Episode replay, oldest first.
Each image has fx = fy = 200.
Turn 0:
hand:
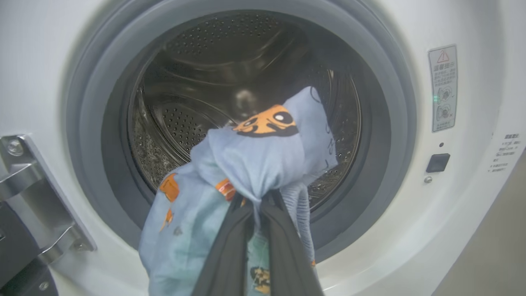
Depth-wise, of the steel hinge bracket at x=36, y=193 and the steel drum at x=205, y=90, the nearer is the steel hinge bracket.
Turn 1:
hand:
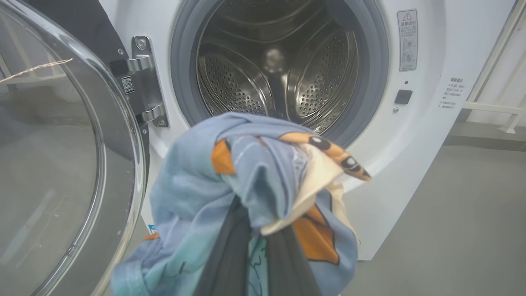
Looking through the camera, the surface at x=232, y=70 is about 59.6 cm away.
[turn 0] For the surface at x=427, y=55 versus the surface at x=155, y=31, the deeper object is the surface at x=427, y=55.
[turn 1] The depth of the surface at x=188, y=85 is 31.0 cm.
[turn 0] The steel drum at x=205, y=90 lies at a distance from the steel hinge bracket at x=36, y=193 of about 32.2 cm.
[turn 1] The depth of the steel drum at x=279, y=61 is 56.9 cm.
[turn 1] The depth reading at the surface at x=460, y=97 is 29.2 cm.
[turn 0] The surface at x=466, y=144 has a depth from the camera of 20.2 cm.
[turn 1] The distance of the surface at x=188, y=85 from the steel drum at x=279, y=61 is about 33.6 cm.
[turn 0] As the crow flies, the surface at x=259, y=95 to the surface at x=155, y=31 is 33.3 cm.
